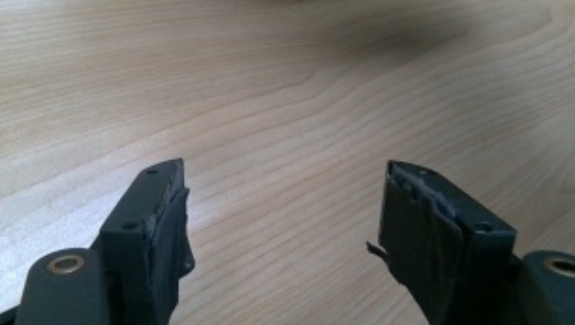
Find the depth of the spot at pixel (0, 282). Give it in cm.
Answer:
12.1 cm
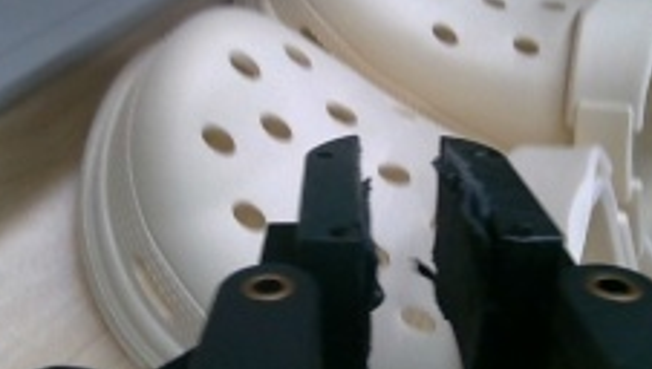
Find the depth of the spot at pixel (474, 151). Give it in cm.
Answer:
10.5 cm
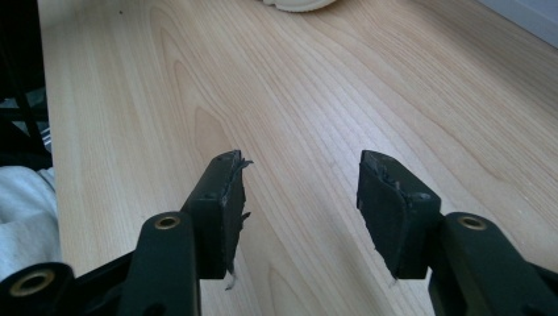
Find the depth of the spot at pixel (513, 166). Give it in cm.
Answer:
14.8 cm
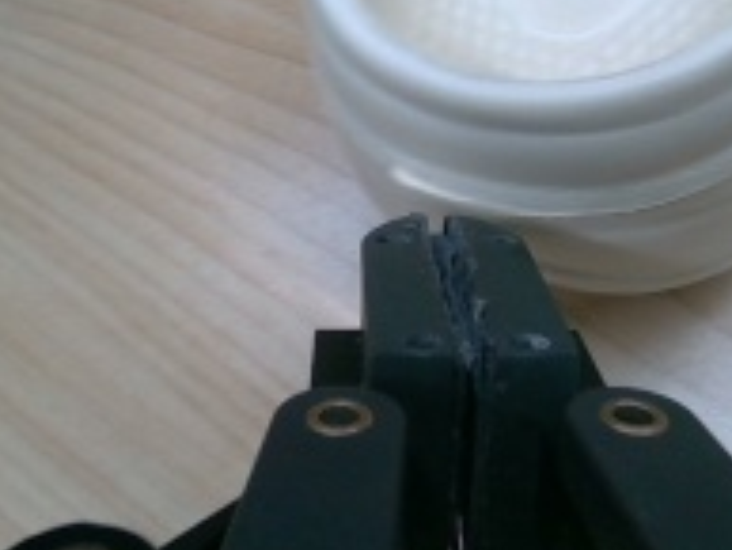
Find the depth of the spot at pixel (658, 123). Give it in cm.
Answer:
8.8 cm
